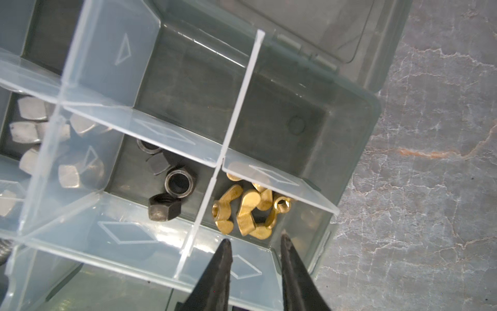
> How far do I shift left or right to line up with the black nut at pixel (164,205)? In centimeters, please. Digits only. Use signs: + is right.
-6.6
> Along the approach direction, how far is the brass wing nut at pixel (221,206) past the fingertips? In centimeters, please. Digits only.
4.3
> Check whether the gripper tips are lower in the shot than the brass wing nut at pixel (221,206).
yes
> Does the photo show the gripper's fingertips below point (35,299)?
no
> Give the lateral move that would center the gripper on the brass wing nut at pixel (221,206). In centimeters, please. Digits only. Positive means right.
-2.9
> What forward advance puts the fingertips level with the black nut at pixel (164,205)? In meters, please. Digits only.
0.032
